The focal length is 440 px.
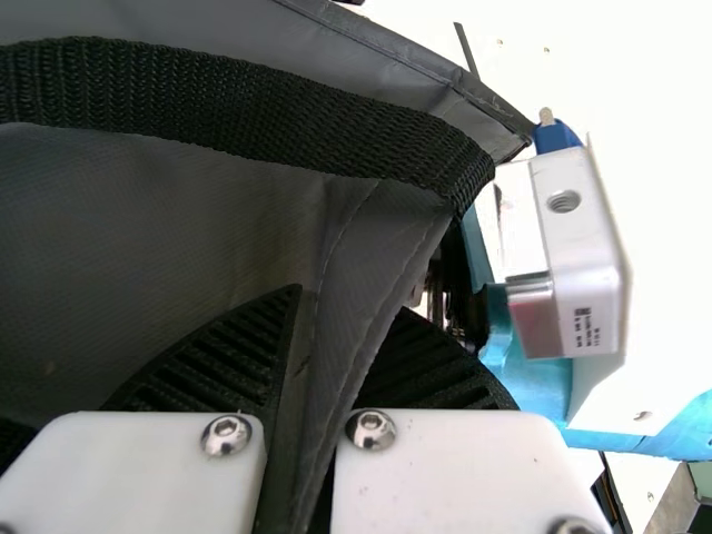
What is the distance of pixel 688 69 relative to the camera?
0.62 meters

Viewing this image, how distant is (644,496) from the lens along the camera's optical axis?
578mm

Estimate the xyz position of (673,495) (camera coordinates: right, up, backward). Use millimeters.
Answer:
(461, -342, -624)

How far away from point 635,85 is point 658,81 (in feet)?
0.10

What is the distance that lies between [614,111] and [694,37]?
0.431ft

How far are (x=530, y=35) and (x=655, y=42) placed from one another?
0.610 ft

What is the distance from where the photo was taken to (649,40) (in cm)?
65.1

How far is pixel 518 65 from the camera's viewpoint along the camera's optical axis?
24.30 inches

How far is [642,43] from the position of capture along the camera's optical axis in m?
0.66

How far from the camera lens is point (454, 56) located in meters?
0.53

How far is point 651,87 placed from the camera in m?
0.66

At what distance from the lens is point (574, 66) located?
730 mm

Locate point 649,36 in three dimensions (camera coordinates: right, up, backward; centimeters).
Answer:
(44.4, 33.9, -65.0)
